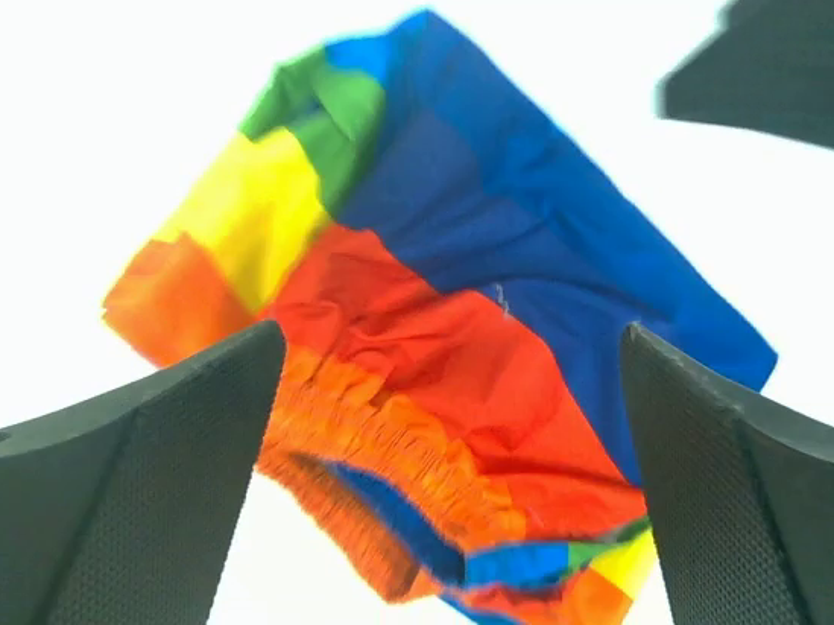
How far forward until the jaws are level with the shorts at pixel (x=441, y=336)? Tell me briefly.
Something like 7.9 cm.

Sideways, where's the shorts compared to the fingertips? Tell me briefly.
I'd say 0.9 cm to the left.

